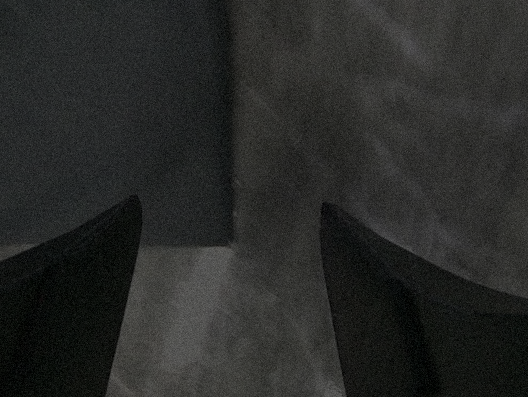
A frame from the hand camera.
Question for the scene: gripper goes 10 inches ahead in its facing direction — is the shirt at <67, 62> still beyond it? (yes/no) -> no
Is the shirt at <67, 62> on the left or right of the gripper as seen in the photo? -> left
